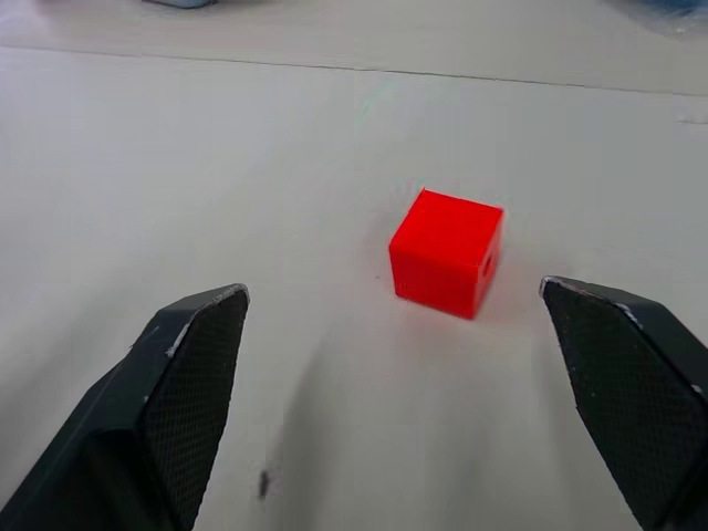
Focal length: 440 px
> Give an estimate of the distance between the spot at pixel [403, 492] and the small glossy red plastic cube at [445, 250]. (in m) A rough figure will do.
0.07
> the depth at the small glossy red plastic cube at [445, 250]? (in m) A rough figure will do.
0.13
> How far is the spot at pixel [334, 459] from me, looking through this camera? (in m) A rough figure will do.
0.12
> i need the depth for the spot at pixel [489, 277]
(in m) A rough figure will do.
0.14
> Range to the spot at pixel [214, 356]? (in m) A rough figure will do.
0.08
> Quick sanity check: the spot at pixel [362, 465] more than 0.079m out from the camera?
Yes.
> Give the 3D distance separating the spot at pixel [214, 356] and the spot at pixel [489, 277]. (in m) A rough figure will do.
0.10
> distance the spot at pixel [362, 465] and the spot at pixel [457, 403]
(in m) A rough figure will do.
0.03
